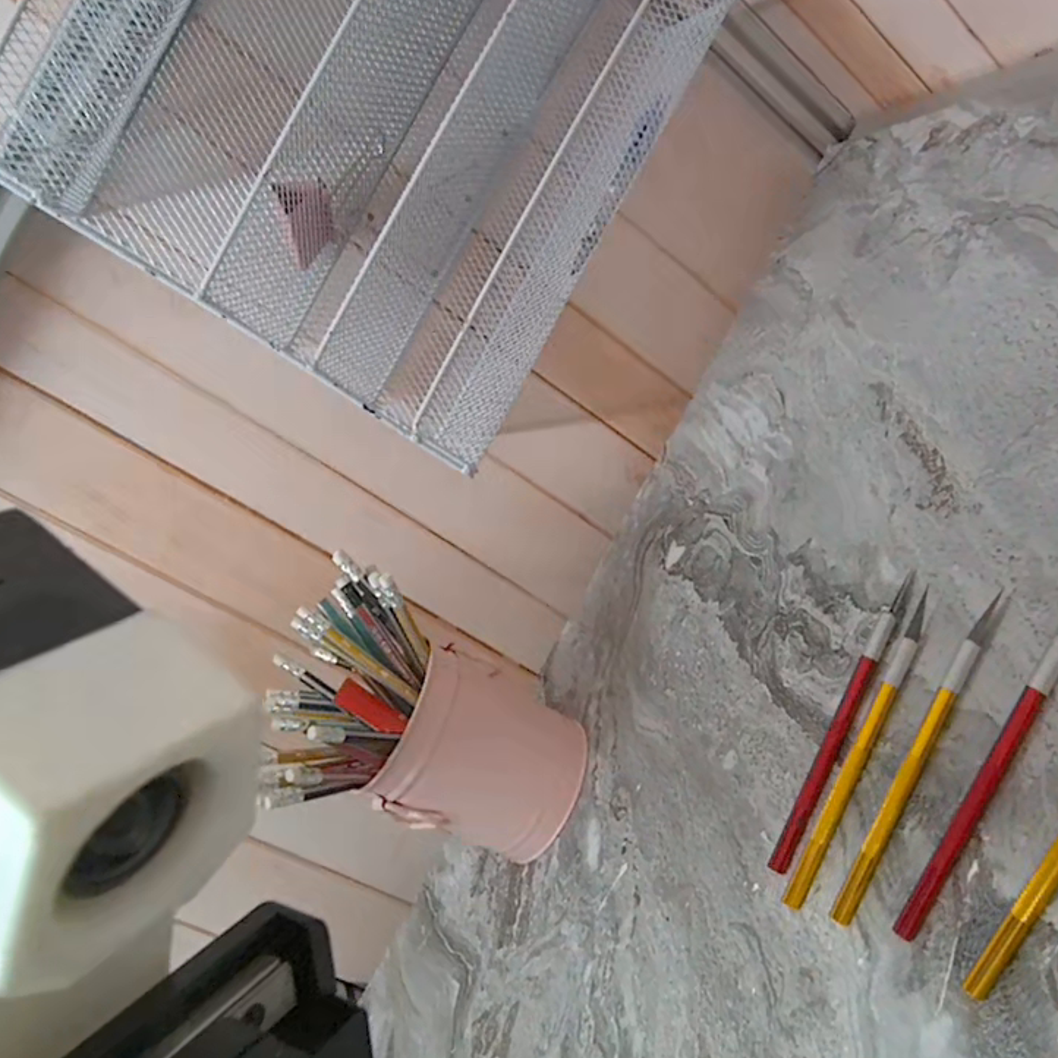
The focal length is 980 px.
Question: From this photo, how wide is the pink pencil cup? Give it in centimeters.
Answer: 11.3 cm.

